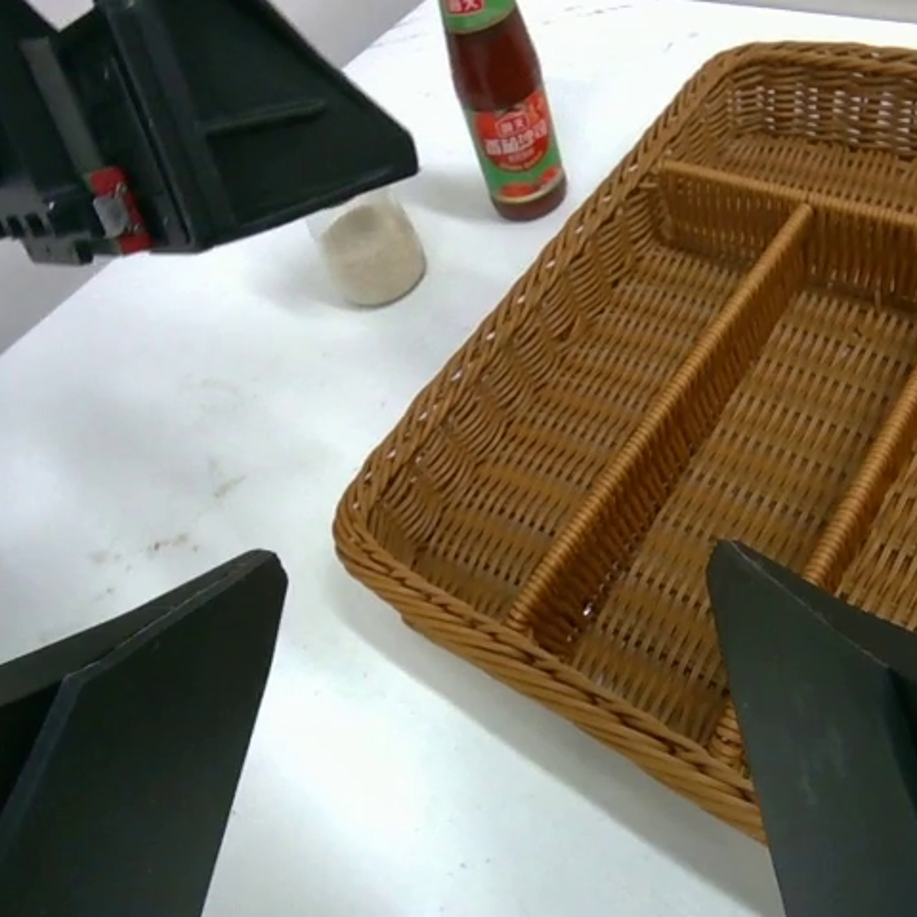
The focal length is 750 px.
TCP approach offset of the sauce bottle - 36.0cm
